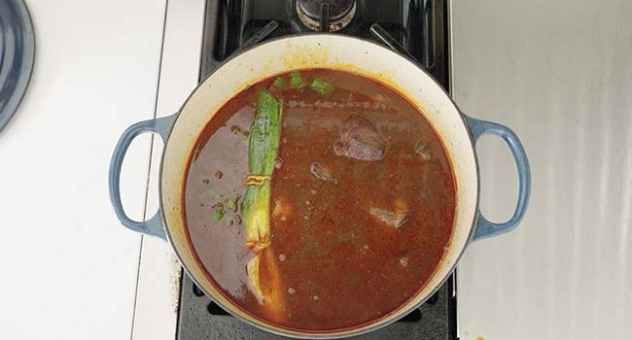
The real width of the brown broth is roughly 259 mm.
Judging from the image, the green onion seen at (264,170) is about 196 mm long.
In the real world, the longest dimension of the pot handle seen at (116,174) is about 99 mm.
